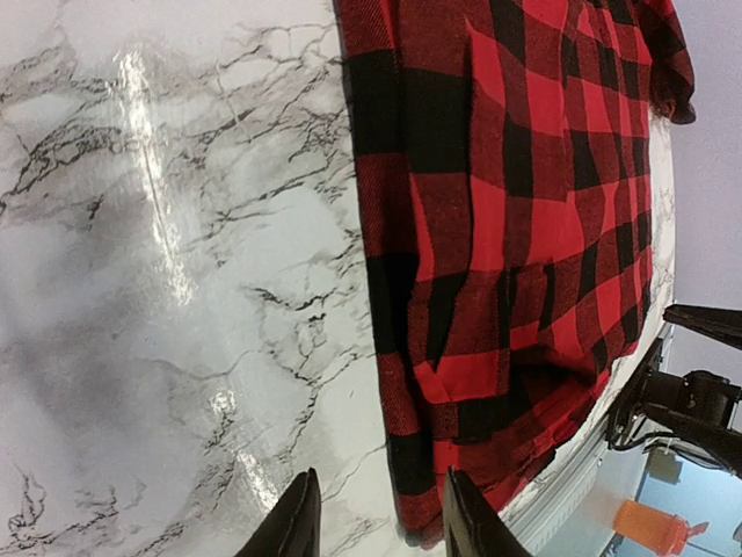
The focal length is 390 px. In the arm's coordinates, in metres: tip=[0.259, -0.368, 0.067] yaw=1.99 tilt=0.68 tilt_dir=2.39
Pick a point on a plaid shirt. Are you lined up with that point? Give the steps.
Plaid shirt: pixel (501, 110)
Going straight down, the gripper lands at: (289, 408)
Gap right in the picture ≈ 0.097 m
Gap up in the picture ≈ 0.117 m
Picture right, in the arm's axes = (cos(yaw), sin(yaw)) = (cos(1.99), sin(1.99)) = (-0.407, 0.913)
Picture up, in the arm's axes = (-sin(yaw), cos(yaw)) = (-0.913, -0.407)
Move = gap right × picture right + gap up × picture up = 0.097 × (-0.407, 0.913) + 0.117 × (-0.913, -0.407) = (-0.146, 0.041) m
Goal = tip + move = (0.259, -0.368) + (-0.146, 0.041) = (0.113, -0.327) m
Length of the move = √((-0.146)² + 0.041²) = 0.152 m
Lined up (within 0.02 m)? 0.152 ≥ 0.02, so no
